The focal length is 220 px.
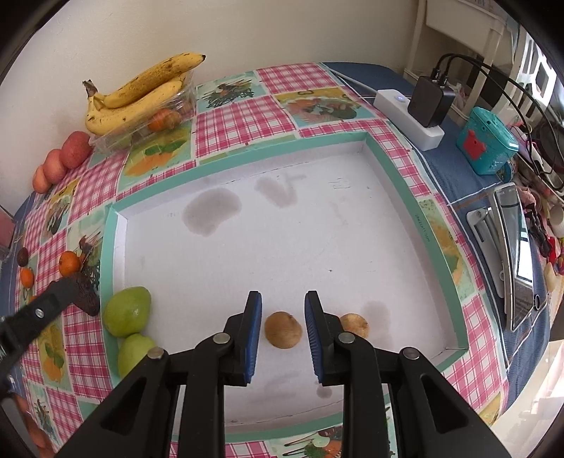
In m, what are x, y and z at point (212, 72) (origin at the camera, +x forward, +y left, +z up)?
(0.312, 0.135, 0.334)

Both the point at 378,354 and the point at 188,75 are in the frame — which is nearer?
the point at 378,354

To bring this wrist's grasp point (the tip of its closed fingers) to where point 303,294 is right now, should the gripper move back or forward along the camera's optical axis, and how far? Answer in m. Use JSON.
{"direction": "forward", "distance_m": 0.034}

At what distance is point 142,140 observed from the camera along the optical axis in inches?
10.31

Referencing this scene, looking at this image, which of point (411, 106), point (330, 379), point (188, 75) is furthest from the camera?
point (188, 75)

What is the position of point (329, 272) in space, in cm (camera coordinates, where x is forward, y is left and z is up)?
(16.8, -3.9, -2.4)

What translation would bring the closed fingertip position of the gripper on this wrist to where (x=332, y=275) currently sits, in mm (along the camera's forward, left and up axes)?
(38, -39, 10)

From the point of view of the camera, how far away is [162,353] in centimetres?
6.4

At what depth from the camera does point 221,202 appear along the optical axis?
0.200m

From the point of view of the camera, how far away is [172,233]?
0.191m

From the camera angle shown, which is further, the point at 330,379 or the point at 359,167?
the point at 359,167

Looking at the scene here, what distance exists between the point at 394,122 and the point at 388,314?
25.8cm

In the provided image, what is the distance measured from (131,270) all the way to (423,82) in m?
0.391

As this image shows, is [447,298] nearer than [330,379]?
No

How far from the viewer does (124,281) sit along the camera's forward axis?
0.175 metres

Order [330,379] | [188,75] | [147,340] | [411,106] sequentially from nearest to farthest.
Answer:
[330,379] → [147,340] → [411,106] → [188,75]

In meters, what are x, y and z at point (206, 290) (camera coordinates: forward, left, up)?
(0.168, 0.062, -0.039)

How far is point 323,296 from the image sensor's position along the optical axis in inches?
6.36

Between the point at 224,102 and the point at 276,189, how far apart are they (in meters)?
0.212

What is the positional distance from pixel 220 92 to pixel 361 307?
0.382 metres

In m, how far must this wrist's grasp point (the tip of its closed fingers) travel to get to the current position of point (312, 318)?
0.036

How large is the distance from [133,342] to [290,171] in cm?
21.0

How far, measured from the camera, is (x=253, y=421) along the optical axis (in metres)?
0.126

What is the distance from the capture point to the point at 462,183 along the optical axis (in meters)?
0.200

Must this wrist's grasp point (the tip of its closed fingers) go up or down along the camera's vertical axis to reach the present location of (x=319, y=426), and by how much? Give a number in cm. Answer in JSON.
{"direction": "down", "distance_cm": 8.4}

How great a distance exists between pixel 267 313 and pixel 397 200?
0.506ft

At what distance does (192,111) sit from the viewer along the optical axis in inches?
10.82
